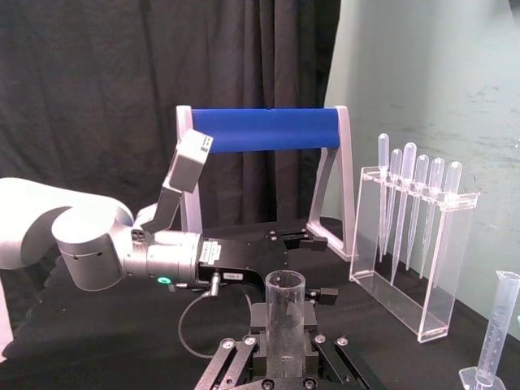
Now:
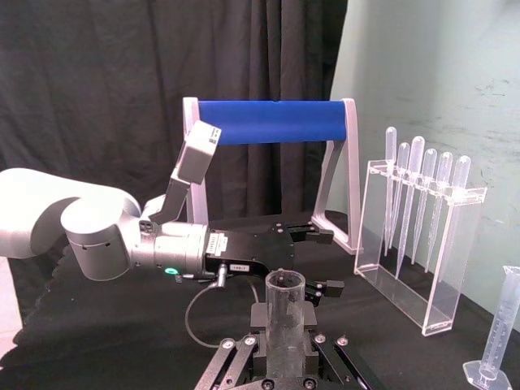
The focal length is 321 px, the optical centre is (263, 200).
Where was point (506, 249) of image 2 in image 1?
[500, 254]
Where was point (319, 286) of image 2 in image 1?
[313, 294]
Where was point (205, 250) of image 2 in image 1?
[199, 259]
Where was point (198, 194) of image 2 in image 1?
[192, 202]
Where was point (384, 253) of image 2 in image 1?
[379, 259]
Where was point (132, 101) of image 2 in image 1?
[126, 109]
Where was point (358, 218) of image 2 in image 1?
[353, 225]
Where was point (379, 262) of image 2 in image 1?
[374, 269]
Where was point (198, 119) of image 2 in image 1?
[191, 127]
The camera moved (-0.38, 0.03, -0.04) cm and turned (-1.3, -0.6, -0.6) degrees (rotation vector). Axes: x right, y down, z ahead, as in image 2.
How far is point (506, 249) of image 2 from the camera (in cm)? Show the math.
In image 1: (500, 254)
Lens distortion: small
Corrected for the turn = (500, 254) rotated by (1.3, 0.6, 0.6) degrees = (504, 249)
Disparity in x = 504 − 506 = -2 px, too small to triangulate
Depth by eye ≈ 67.4 cm
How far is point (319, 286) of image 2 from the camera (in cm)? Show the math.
In image 1: (313, 294)
Lens distortion: small
Corrected for the turn = (313, 294) rotated by (1.3, 0.6, 0.6) degrees = (315, 287)
Disparity in x = 315 − 319 = -4 px, too small to triangulate
Depth by eye ≈ 32.5 cm
